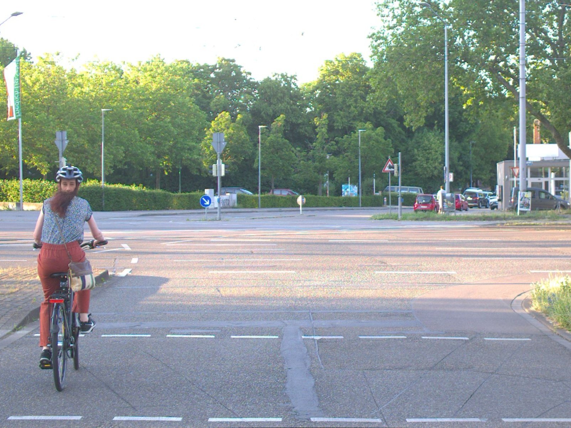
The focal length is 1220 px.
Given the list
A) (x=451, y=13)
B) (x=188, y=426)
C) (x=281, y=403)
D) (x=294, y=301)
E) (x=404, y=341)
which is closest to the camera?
(x=188, y=426)

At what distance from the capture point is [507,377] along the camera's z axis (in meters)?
10.7

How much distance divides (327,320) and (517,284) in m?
6.44

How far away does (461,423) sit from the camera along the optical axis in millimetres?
8508

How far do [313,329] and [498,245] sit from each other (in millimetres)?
16162

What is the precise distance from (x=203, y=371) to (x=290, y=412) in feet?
6.49

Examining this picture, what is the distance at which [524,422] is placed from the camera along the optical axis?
8503 millimetres

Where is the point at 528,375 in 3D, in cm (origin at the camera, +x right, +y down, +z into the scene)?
(215, 142, 1080)

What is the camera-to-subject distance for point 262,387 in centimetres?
997

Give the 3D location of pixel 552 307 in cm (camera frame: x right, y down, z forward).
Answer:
(342, 120, 1563)

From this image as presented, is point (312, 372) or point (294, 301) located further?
point (294, 301)

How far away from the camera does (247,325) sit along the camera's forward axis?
14051 mm

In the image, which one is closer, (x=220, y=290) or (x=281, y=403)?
(x=281, y=403)

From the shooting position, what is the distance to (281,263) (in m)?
23.9

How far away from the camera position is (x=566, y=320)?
1436 centimetres

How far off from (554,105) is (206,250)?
43.2m

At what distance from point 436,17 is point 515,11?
4034 millimetres

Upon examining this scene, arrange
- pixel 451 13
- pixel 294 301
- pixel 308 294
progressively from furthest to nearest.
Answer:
pixel 451 13
pixel 308 294
pixel 294 301

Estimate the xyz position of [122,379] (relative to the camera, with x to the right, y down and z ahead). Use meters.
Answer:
(-1.36, 1.37, 10.22)

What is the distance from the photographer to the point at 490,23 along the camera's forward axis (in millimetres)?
60860

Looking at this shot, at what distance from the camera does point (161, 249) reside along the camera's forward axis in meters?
27.8

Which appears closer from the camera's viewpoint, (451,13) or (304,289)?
(304,289)

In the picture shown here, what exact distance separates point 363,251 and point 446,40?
38.4 metres
